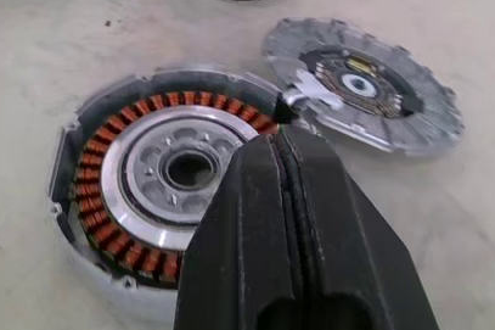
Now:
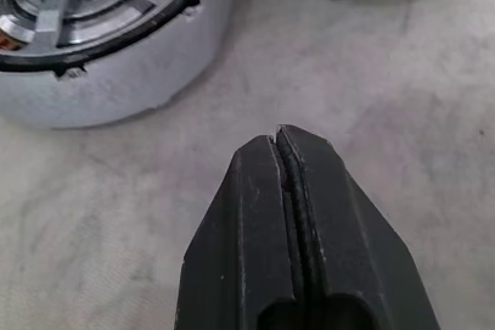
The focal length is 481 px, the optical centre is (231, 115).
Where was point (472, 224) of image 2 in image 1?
out of view
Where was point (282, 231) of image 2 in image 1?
on the gripper
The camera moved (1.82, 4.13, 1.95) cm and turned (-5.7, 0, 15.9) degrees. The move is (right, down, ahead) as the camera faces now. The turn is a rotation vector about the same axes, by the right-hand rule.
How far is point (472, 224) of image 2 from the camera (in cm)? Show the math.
Same point in image 1: out of view, so can't triangulate
Estimated depth ≈ 10.7 cm
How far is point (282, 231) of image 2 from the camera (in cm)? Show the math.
Same point in image 1: it moves with the camera, so can't triangulate
Estimated depth ≈ 6.5 cm
